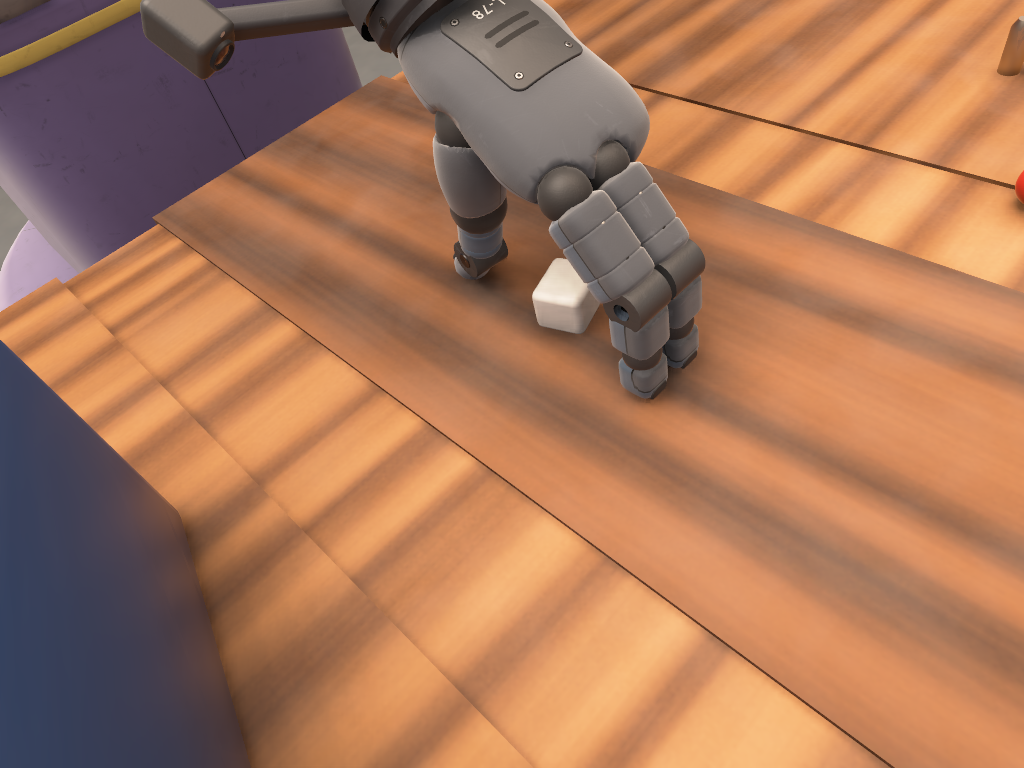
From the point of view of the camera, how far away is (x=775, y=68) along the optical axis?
1.331 ft

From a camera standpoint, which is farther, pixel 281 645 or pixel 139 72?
pixel 139 72

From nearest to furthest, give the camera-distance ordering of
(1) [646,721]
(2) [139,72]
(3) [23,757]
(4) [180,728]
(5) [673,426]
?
(3) [23,757]
(4) [180,728]
(1) [646,721]
(5) [673,426]
(2) [139,72]

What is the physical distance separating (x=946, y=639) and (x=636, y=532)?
0.296ft

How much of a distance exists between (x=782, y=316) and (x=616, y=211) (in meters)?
0.092

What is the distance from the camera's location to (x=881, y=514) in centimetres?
22.6

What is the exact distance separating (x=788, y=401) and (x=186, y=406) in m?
0.250

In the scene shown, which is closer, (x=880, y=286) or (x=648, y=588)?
(x=648, y=588)

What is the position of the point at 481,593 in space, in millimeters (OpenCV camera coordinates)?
(-10, 68, 236)

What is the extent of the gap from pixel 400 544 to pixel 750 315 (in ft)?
0.533

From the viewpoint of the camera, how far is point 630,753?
0.647 feet

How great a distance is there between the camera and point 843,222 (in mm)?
317

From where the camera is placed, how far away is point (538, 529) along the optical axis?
24.7 centimetres

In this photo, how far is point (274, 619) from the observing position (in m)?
0.242

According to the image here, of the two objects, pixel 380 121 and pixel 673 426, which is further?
pixel 380 121

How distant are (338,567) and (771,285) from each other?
0.663 ft

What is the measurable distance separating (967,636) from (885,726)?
1.40 inches

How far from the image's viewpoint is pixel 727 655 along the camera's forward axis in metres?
0.209

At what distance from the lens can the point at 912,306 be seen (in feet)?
0.908

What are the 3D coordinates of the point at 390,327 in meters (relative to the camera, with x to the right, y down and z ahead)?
(-0.055, -0.025, 0.325)

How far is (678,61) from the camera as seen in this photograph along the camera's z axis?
0.431 meters

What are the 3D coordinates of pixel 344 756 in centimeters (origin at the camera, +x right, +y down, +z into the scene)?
(-4.8, 10.7, 20.9)

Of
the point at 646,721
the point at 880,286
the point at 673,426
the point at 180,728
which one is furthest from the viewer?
the point at 880,286
